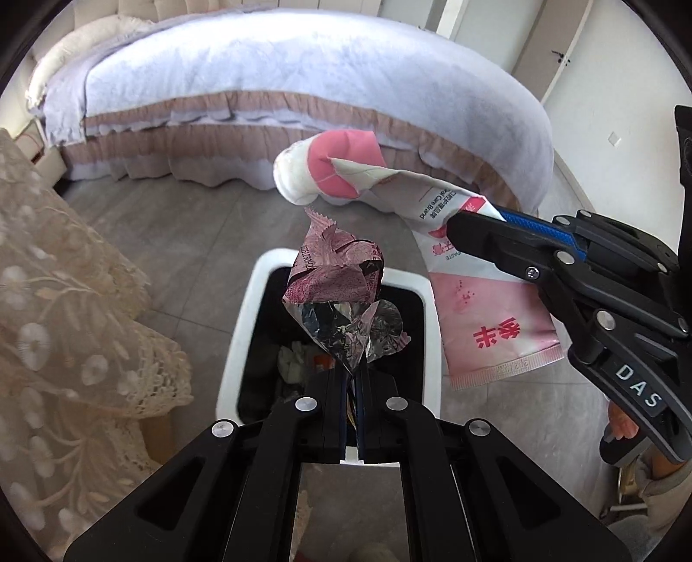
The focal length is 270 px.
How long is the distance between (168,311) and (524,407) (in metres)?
0.915

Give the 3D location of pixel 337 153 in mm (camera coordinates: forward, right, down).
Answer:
(93, -4, -52)

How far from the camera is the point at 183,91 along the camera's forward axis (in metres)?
0.411

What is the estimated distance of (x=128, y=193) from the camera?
2.148ft

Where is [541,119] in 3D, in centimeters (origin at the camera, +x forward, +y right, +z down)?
(37.5, 42.7, -37.3)

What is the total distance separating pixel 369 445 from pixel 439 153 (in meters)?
0.569

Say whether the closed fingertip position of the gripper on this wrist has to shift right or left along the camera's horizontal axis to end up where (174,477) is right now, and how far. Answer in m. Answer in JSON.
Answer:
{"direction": "left", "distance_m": 0.043}

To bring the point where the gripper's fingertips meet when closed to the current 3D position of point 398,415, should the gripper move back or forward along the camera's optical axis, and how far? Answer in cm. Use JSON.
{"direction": "back", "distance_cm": 5.8}

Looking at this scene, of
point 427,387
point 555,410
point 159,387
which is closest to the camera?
point 159,387

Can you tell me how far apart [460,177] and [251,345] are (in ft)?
1.784

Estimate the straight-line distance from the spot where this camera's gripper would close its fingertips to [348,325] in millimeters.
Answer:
40

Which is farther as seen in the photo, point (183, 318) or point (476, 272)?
point (183, 318)

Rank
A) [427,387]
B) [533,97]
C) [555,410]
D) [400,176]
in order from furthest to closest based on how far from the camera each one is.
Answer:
[555,410]
[533,97]
[427,387]
[400,176]

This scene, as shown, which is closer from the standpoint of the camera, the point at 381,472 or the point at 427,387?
the point at 427,387

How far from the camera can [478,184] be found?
524mm

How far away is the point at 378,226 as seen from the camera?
70.7 cm

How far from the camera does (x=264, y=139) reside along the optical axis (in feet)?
1.796

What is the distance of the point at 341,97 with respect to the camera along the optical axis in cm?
42.7

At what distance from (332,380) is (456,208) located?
80 mm

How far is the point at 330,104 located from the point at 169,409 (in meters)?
0.568

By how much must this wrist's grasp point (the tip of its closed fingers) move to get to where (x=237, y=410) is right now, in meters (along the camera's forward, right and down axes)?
(0.072, -0.097, 0.072)

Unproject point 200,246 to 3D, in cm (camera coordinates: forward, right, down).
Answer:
(60.5, -37.7, -10.9)

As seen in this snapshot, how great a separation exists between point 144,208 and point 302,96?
1.982ft

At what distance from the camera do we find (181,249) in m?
0.593

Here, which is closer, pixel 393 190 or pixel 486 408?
pixel 393 190

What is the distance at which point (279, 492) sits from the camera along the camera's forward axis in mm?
44

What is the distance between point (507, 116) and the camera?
374 mm
